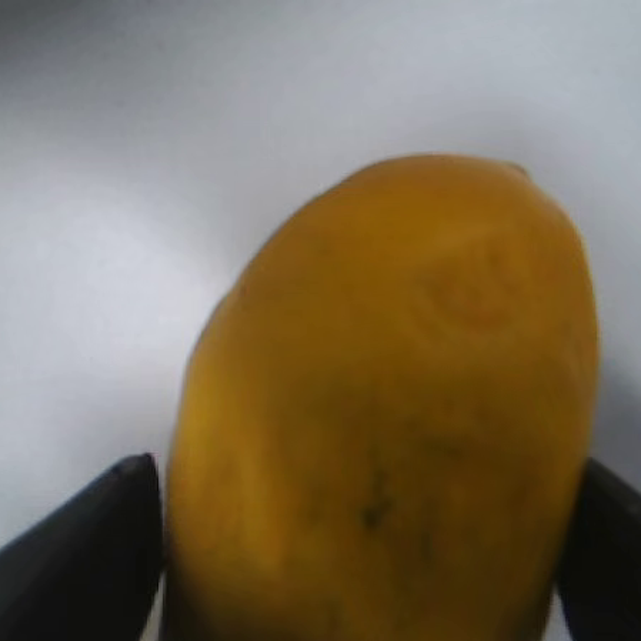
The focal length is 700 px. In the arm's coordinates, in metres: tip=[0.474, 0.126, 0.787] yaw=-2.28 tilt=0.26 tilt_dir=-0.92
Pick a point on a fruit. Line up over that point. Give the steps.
Fruit: pixel (363, 493)
Where the gripper would land: (358, 512)
Error right in the picture ≈ -0.002 m
Error up in the picture ≈ 0.017 m
Picture right, in the arm's axes = (cos(yaw), sin(yaw)) = (cos(-2.28), sin(-2.28)) = (-0.651, -0.759)
Picture up, in the arm's axes = (-sin(yaw), cos(yaw)) = (0.759, -0.651)
Move = error right × picture right + error up × picture up = -0.002 × (-0.651, -0.759) + 0.017 × (0.759, -0.651) = (0.014, -0.010) m
Goal = tip + move = (0.474, 0.126) + (0.014, -0.010) = (0.488, 0.116) m
Length of the move = √(0.014² + (-0.010)²) = 0.017 m
Lined up to begin with (within 0.02 m)? 0.017 < 0.02, so yes
